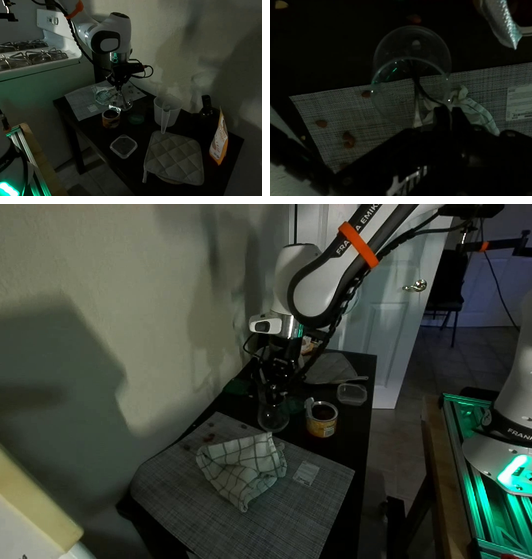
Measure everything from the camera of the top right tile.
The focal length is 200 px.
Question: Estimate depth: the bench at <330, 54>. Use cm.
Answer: 27.7 cm.

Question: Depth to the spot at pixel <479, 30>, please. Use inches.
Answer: 9.7 in.

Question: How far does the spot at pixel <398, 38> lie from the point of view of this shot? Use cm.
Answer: 23.2 cm.

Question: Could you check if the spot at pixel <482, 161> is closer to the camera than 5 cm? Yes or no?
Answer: No.

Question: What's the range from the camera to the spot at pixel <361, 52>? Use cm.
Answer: 27.2 cm.

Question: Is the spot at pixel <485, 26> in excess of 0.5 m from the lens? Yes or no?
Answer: No.

